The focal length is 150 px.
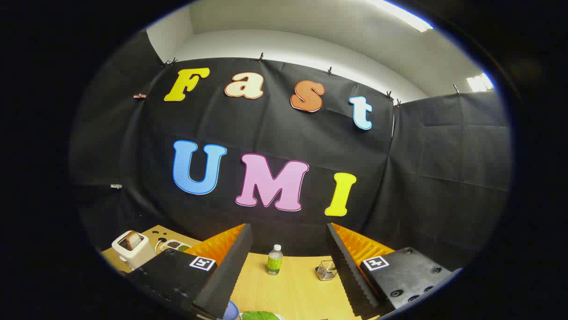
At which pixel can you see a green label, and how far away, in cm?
(274, 263), 49.2 cm

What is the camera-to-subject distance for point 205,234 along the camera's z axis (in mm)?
710

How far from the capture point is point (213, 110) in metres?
0.753

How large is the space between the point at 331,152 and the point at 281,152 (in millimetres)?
280

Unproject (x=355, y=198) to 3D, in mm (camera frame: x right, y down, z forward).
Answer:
(439, 272, 847)

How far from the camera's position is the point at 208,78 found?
0.756 meters

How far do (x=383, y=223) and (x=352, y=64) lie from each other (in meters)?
1.473

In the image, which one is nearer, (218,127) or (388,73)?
(218,127)

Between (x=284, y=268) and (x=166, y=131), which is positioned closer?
(x=284, y=268)

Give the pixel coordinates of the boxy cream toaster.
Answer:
(132, 253)

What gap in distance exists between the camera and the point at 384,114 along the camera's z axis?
3.003 feet

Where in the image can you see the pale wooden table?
[298, 290]

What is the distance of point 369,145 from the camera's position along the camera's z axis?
0.878 m

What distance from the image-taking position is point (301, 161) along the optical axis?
805 millimetres

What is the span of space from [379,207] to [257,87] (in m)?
1.166

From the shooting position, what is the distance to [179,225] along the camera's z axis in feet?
2.272

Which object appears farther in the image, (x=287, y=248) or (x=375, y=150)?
(x=375, y=150)

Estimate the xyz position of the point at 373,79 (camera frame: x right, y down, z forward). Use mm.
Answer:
(772, -826, 998)

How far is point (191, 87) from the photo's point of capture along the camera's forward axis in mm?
744

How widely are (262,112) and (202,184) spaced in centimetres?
54.5
